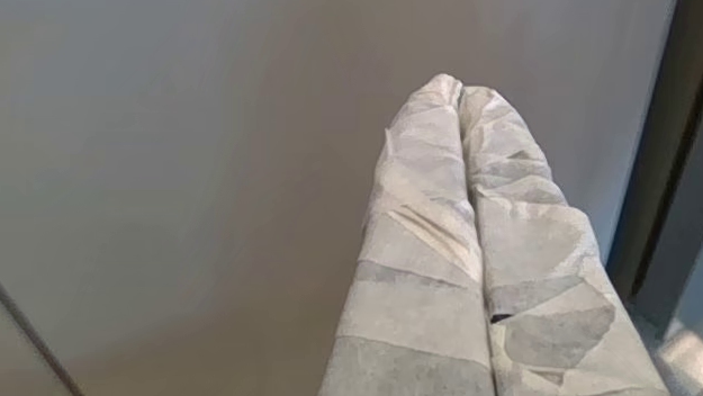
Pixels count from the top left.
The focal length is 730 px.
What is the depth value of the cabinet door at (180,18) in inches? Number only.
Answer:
13
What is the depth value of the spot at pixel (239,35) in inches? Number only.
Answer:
14
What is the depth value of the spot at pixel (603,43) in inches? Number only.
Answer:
22
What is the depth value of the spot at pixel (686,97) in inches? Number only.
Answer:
26
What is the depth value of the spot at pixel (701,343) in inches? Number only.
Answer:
36
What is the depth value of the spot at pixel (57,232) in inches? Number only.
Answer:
14
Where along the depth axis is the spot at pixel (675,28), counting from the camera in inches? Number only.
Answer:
25
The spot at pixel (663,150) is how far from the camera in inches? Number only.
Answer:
28
